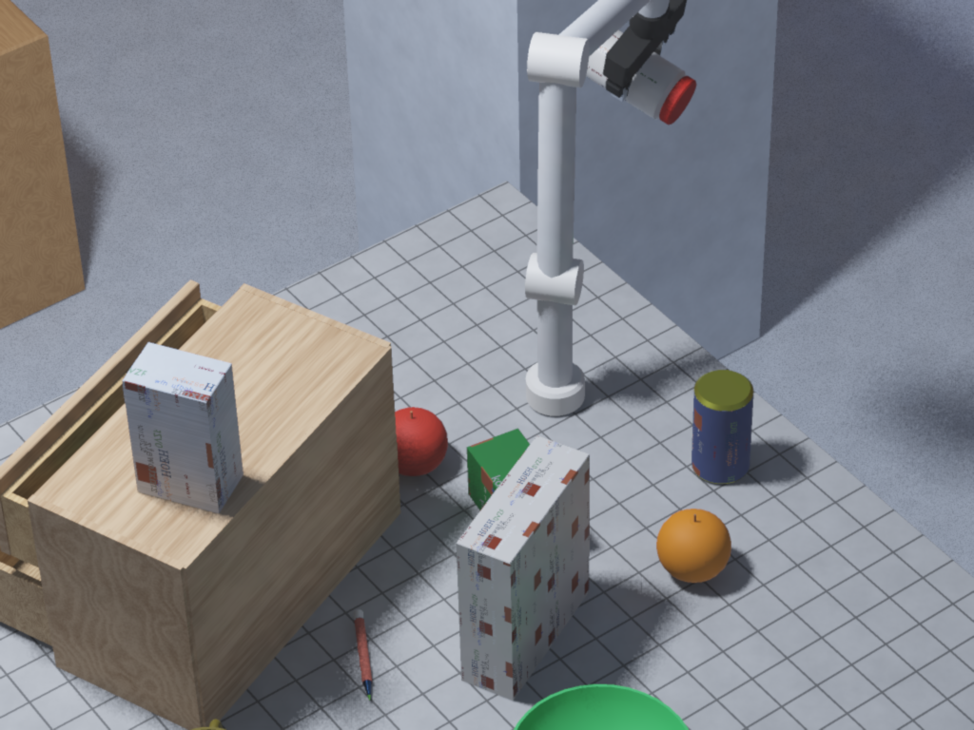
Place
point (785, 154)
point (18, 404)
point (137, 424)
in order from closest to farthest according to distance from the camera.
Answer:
1. point (137, 424)
2. point (18, 404)
3. point (785, 154)

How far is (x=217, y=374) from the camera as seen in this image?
9.781ft

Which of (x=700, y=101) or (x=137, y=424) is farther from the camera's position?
(x=700, y=101)

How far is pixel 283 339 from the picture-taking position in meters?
3.247

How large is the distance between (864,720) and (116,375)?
0.867 metres

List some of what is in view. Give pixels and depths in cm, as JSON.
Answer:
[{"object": "can", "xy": [722, 426], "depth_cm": 336.4}]

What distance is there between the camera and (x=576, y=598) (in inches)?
129.24

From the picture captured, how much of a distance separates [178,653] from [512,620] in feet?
1.119

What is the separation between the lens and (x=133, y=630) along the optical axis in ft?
10.237

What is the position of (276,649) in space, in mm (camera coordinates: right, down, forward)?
(-224, 303, 3250)

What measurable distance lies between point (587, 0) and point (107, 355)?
112.6cm

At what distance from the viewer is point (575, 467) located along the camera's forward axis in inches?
124.29

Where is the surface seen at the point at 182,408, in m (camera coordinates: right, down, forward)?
(-0.297, 0.042, 2.972)

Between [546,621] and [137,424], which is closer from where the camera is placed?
[137,424]

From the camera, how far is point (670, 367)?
3573mm

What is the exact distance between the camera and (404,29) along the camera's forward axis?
4.359m

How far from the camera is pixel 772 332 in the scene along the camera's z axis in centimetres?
484.8

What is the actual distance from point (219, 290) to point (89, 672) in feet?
5.859
